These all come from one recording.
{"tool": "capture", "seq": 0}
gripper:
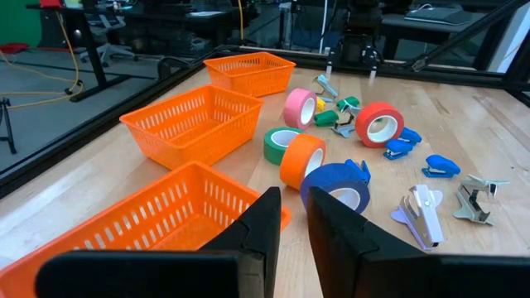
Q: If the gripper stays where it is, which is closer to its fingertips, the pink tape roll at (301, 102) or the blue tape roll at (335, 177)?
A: blue tape roll
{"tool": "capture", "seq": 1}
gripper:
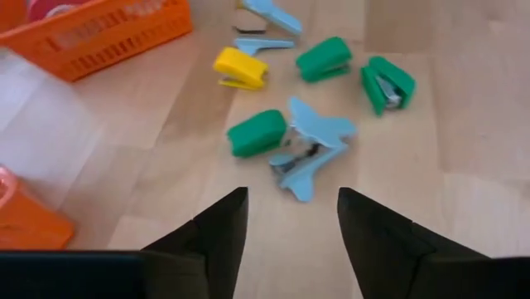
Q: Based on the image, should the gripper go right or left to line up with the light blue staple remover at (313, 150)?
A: right
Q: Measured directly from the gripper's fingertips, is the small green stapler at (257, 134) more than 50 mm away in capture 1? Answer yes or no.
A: yes
